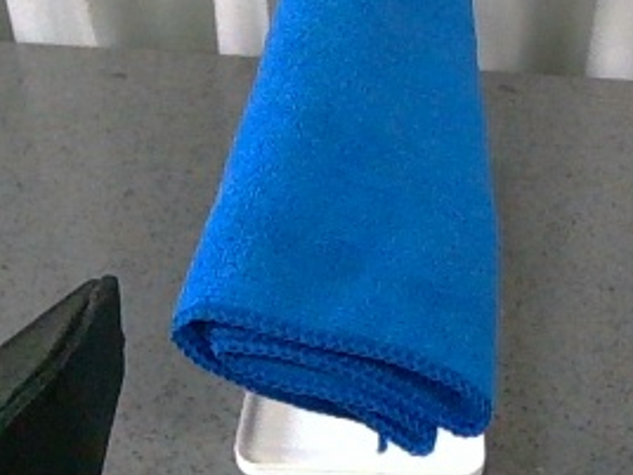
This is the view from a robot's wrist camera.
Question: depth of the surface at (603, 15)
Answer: I'd say 66.4 cm.

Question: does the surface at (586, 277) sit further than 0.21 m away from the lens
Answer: yep

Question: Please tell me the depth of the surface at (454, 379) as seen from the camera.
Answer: 29.9 cm, roughly.

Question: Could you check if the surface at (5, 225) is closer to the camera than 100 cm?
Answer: yep

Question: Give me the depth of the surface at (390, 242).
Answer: 32.7 cm or so.

